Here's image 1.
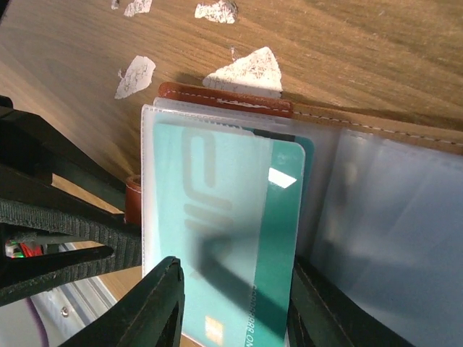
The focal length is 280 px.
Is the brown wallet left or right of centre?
right

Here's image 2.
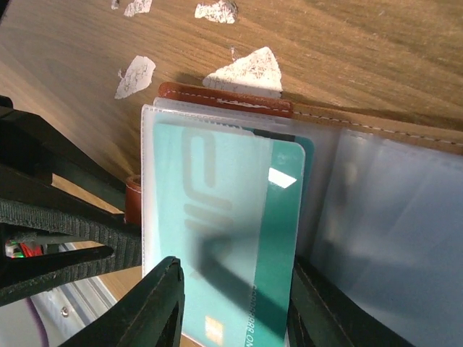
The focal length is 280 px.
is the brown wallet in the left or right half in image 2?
right

